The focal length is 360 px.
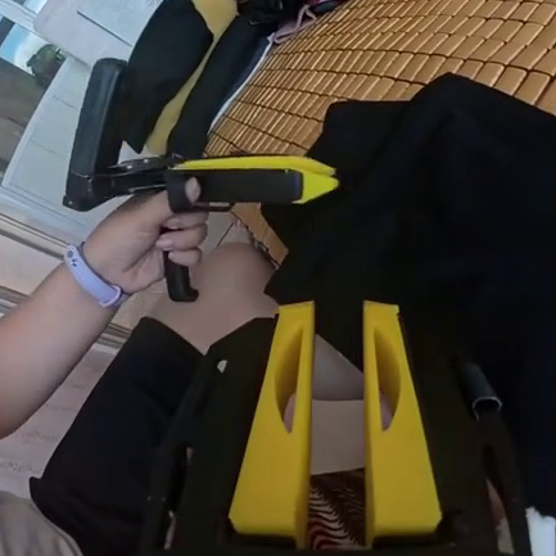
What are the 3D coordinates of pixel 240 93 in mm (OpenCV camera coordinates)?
(-85, -378, 700)

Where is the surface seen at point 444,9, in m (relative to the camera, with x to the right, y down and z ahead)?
(0.195, -0.346, 0.356)

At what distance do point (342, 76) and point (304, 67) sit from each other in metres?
0.122

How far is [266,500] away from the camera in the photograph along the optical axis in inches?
2.39

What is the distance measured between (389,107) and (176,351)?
31.4cm

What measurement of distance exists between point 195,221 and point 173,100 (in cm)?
50.6

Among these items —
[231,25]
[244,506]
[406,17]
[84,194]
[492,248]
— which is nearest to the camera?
[244,506]

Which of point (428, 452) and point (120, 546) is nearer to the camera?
point (428, 452)

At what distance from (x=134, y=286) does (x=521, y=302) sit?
28.8 centimetres

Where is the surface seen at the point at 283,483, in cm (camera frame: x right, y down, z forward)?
(0.0, 4.0, 6.3)

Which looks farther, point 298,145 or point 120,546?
point 298,145

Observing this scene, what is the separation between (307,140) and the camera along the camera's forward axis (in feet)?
1.404

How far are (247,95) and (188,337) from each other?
516mm

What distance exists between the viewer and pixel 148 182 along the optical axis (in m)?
0.257

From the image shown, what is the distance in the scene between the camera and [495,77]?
0.854 ft

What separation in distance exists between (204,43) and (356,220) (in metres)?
0.544

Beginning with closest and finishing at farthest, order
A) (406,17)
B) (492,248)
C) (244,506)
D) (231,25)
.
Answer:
1. (244,506)
2. (492,248)
3. (406,17)
4. (231,25)

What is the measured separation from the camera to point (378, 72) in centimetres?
38.5

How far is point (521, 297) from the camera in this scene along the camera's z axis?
0.173m

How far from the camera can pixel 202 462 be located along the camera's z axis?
69 millimetres

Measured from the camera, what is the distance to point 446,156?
0.239m

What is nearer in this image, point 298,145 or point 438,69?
point 438,69

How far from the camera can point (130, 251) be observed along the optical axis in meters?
0.275
